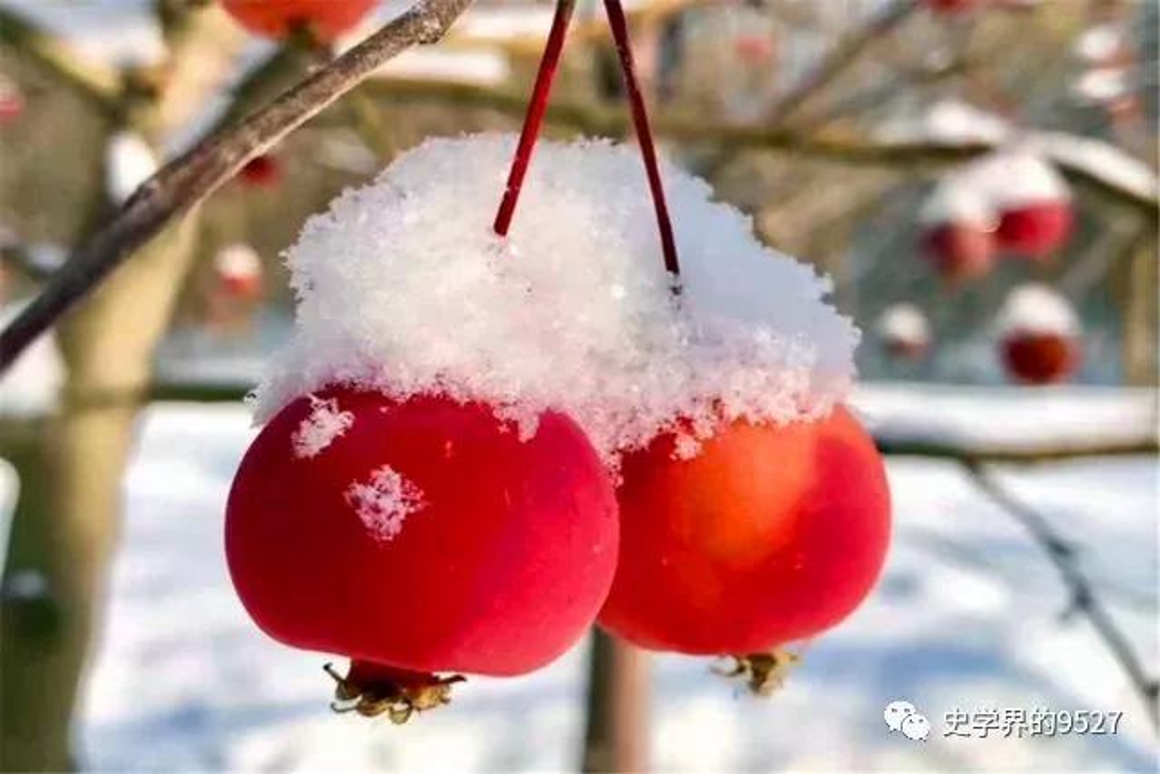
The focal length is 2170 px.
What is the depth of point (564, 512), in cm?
13.1
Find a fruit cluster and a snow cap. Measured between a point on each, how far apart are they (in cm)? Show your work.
Fruit cluster: pixel (548, 435), depth ≈ 13.3 cm
Snow cap: pixel (555, 298), depth ≈ 14.2 cm
Difference in the image plane ≈ 0.9 cm
Depth difference = 14.2 − 13.3 = 0.9 cm
Distance = √(difference in the image plane² + depth difference²) = √(0.9² + 0.9²) = 1.3 cm
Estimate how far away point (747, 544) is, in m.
0.144
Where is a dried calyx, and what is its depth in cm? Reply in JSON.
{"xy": [388, 691], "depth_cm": 14.0}
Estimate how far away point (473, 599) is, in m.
0.130
